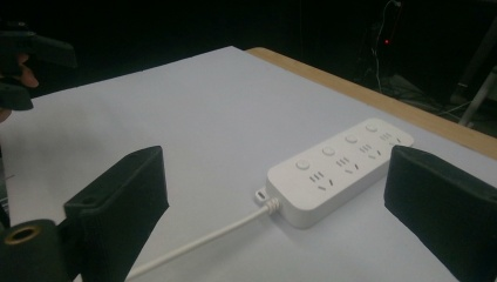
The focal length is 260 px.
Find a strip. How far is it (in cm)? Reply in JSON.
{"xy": [341, 170], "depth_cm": 28.1}
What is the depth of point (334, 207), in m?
0.270
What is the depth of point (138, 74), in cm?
54.5
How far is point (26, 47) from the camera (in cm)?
27.1
